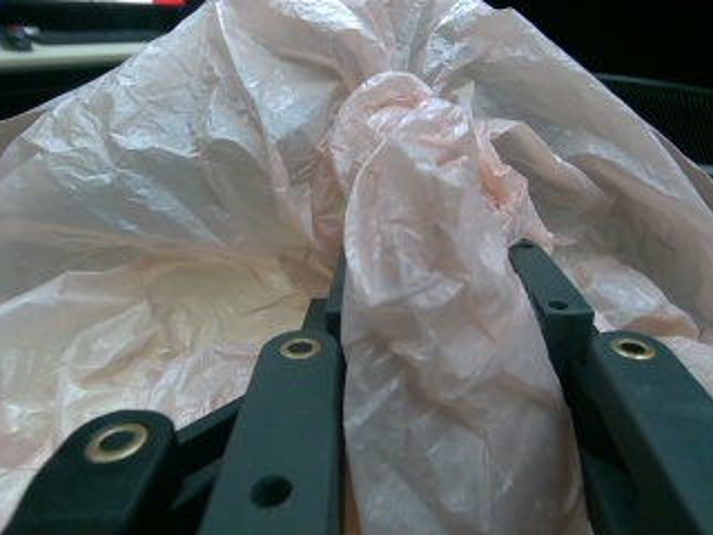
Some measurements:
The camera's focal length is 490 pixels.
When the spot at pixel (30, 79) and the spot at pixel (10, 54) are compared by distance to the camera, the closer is the spot at pixel (10, 54).
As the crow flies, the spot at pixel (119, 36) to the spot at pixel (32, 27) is 24 cm.
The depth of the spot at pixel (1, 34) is 145 cm.
